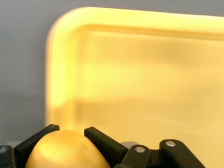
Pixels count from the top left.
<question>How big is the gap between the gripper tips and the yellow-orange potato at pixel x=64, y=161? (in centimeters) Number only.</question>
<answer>6.6</answer>
